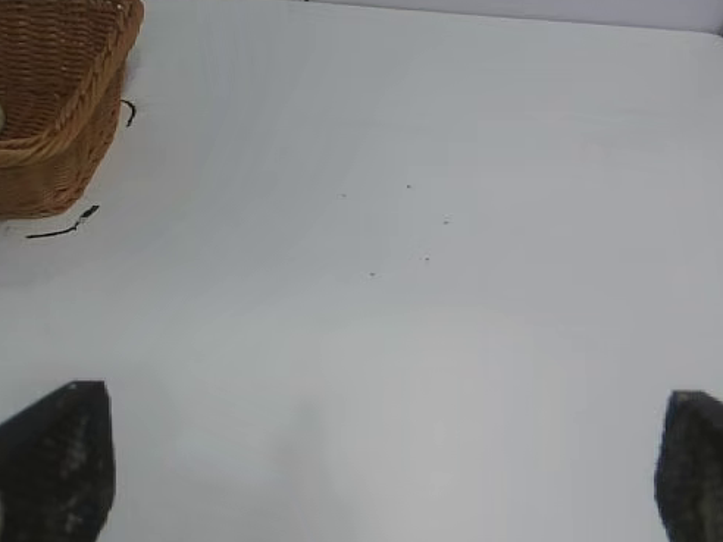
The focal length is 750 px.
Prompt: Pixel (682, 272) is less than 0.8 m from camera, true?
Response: yep

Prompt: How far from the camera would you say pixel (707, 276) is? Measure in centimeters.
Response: 46.0 cm

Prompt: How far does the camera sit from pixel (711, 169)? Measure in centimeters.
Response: 52.8 cm

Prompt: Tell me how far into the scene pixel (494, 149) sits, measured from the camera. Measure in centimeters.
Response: 54.9 cm

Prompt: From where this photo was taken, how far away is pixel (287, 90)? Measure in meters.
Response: 0.606 m

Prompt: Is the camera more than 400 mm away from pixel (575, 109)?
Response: yep

